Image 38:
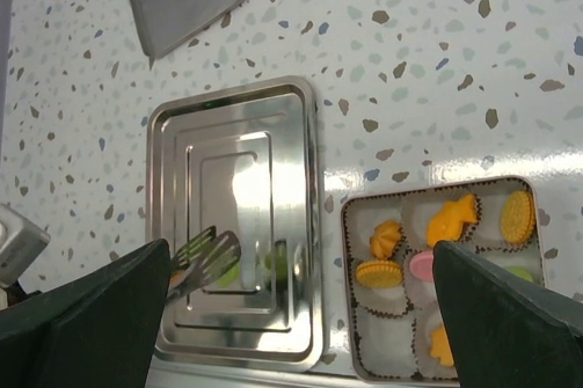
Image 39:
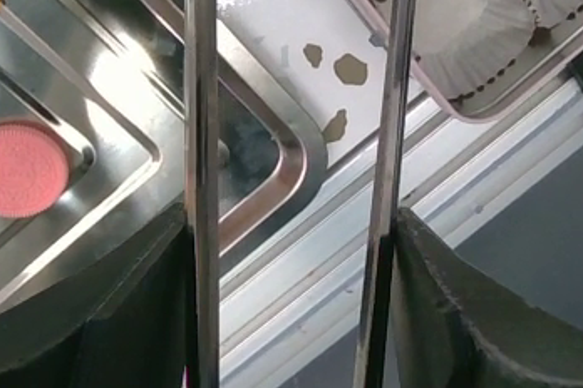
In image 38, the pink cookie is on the right.
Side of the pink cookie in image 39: left.
